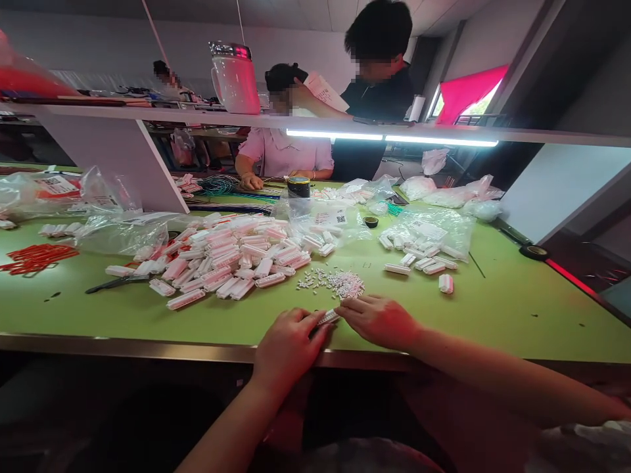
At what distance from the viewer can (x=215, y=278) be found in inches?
17.10

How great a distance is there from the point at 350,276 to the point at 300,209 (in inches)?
10.79

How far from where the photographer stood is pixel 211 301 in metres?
0.41

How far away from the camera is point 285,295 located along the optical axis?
0.42 metres

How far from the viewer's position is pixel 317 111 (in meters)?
0.86

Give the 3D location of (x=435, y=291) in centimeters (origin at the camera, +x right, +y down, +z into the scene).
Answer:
(24.9, 15.1, 42.3)

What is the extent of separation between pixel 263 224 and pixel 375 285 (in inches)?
12.56

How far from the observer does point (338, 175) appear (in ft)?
3.82

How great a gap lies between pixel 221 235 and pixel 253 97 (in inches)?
16.64

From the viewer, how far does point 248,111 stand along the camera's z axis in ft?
1.66

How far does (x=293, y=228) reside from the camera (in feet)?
1.86

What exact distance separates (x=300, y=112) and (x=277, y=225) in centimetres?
72.4

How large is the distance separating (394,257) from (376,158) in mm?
911

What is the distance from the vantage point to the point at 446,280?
1.426 feet

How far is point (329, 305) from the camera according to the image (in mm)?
400

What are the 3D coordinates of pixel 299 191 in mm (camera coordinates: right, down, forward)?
(-42, -170, 609)

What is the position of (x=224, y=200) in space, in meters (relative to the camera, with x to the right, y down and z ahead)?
(-0.320, -0.168, 0.791)

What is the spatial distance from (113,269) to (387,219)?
705 millimetres
